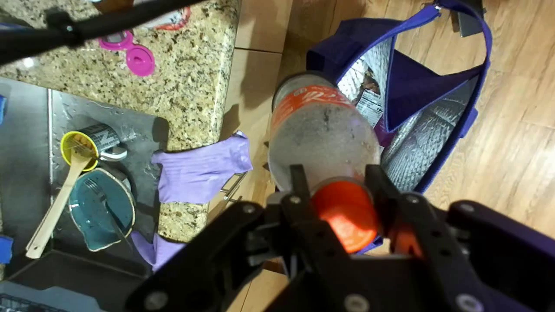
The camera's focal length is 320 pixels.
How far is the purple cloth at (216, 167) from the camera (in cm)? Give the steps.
True span ≈ 18.4 cm
Opposite edges: (159, 183), (250, 159)
Span in pixels = √((250 - 159)² + (183 - 159)²) = 94 px
Depth = focal length × true span / span in pixels = 320 × 18.4 / 94 = 62.6 cm
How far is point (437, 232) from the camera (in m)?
0.099
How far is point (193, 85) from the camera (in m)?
0.557
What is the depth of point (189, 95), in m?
0.564
